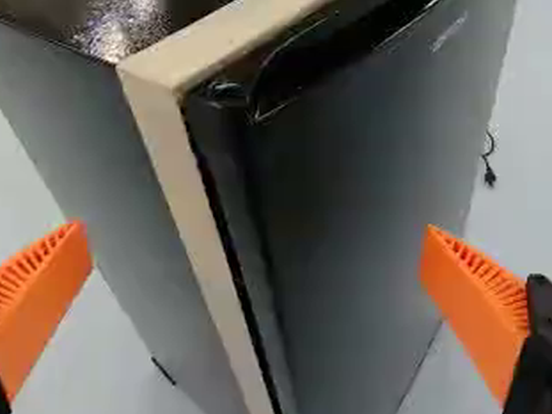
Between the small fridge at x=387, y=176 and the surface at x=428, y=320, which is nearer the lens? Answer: The small fridge at x=387, y=176
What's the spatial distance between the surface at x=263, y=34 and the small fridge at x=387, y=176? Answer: 17.8 cm
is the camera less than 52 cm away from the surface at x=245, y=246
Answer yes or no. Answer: Yes
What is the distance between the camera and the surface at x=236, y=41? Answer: 21.1 cm
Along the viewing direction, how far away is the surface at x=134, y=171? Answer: 29.1 cm
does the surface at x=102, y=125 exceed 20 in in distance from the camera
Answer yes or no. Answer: No
